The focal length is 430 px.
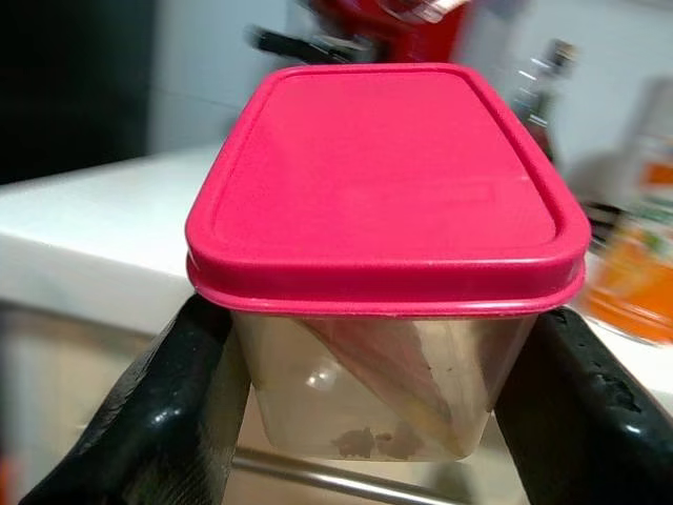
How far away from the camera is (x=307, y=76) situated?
11.7 cm

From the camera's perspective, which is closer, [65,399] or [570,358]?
[570,358]

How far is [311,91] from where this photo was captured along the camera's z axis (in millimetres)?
108

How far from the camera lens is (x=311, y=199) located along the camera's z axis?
0.072m

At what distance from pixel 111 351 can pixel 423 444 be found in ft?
0.500

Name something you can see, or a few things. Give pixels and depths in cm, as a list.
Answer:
- pink lid (383, 179): 7.8 cm

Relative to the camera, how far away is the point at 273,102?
10.4cm

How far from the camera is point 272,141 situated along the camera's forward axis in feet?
0.293

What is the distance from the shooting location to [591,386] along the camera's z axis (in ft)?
0.198

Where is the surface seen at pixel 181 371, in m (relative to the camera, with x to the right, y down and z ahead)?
(-0.022, 0.018, 0.060)

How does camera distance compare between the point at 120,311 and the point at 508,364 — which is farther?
the point at 120,311

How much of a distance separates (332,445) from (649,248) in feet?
0.690

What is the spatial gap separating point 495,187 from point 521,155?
1.3 cm

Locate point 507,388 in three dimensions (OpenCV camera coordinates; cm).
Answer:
(3.3, 2.8, 8.2)

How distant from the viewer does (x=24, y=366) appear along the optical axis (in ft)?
0.642

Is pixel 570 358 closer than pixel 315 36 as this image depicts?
Yes

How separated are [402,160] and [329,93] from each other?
0.118ft

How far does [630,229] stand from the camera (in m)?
0.234
